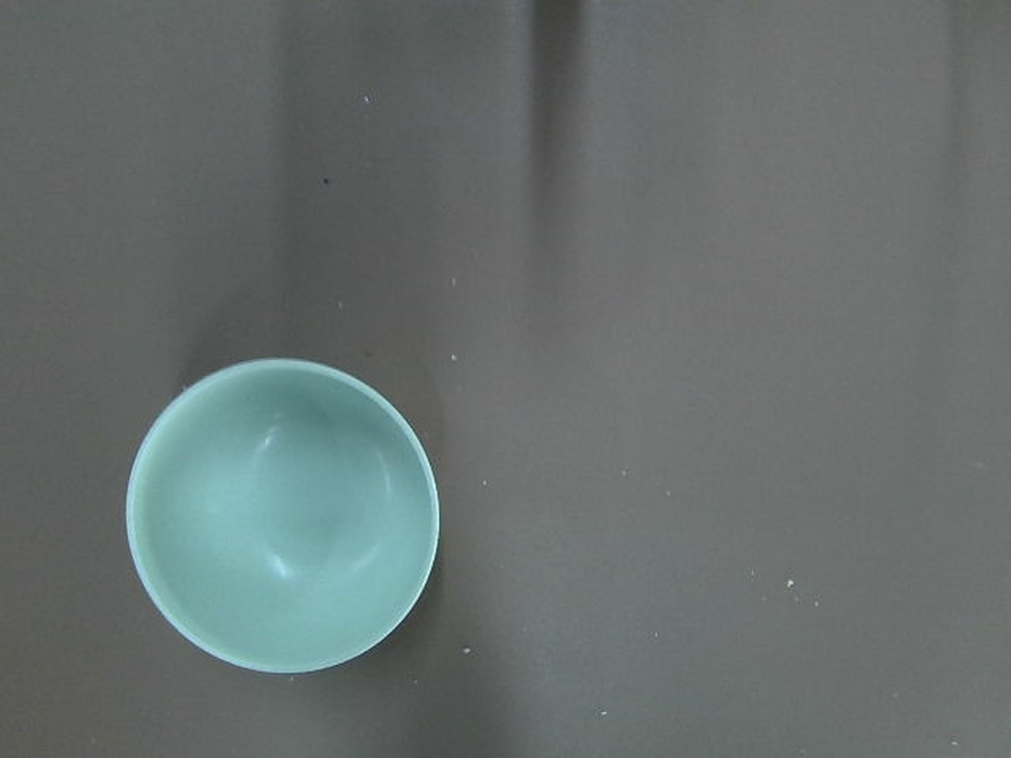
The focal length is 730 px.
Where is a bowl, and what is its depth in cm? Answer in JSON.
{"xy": [281, 501], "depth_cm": 36.2}
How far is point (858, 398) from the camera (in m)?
0.36
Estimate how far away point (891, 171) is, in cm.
35.2
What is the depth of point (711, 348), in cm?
36.0
